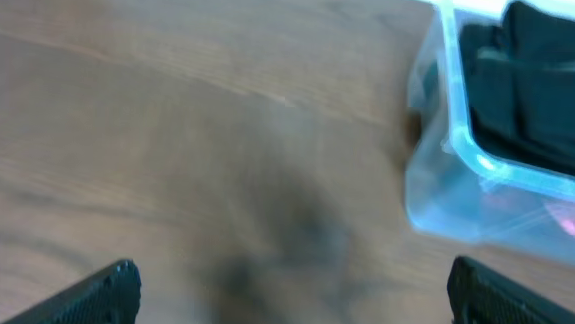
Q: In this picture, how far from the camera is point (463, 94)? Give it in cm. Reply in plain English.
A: Depth: 24.4 cm.
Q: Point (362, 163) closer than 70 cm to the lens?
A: yes
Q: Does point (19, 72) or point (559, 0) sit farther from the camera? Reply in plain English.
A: Point (559, 0) is the farther one.
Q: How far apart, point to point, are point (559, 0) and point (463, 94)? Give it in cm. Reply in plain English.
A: Somewhere around 50.6 cm.
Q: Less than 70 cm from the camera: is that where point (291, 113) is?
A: yes
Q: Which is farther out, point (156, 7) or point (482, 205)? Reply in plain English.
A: point (156, 7)
